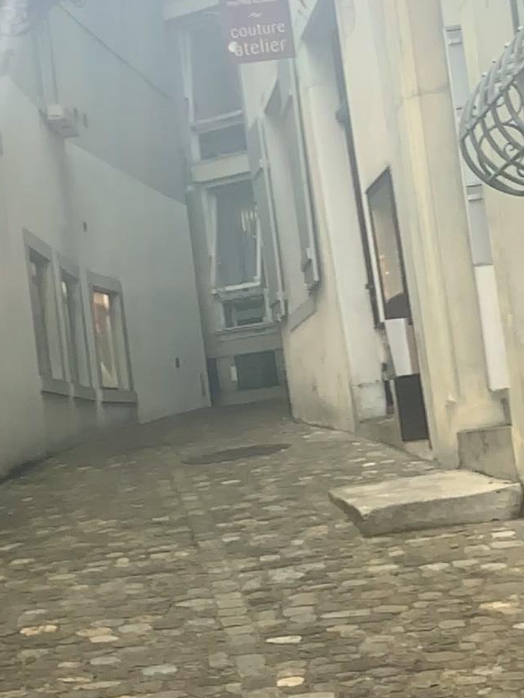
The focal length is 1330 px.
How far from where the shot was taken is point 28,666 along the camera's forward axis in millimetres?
4069

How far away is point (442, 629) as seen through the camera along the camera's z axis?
4052 millimetres

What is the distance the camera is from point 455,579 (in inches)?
180

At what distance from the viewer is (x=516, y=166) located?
4.17 metres
